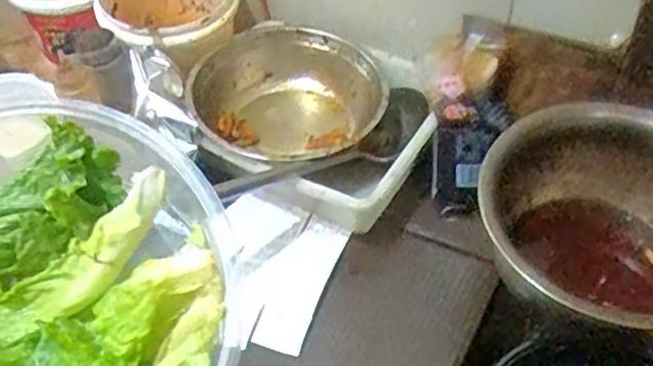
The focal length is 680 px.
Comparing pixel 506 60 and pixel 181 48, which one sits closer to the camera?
pixel 506 60

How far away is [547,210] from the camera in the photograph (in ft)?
2.64

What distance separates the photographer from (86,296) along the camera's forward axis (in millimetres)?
374

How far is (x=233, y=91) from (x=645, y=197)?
0.52m

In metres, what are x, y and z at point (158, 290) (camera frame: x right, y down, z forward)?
(-0.089, 0.057, 0.358)

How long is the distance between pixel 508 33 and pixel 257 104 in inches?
13.48

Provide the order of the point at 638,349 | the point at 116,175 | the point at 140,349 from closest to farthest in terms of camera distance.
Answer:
1. the point at 140,349
2. the point at 116,175
3. the point at 638,349

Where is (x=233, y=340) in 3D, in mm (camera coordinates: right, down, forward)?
(-102, 172, 739)

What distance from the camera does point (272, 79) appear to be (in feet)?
3.09

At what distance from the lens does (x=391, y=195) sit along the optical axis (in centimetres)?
83.1

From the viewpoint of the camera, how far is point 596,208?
0.80 metres

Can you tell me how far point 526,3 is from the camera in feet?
2.62

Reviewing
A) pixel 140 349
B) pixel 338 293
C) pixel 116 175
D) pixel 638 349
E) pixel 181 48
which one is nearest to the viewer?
pixel 140 349

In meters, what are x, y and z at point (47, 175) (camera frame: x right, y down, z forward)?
(-0.157, -0.004, 0.378)

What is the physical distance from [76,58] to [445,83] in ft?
1.52

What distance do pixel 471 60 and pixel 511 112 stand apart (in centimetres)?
8.2

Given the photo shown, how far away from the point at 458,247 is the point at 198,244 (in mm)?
481

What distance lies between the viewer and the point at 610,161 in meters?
0.78

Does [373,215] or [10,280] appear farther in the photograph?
[373,215]

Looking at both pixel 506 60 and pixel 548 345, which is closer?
pixel 548 345

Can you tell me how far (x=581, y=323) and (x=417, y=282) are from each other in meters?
0.19

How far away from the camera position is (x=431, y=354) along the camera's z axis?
2.372 ft

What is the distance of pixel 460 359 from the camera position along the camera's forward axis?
71.6 centimetres
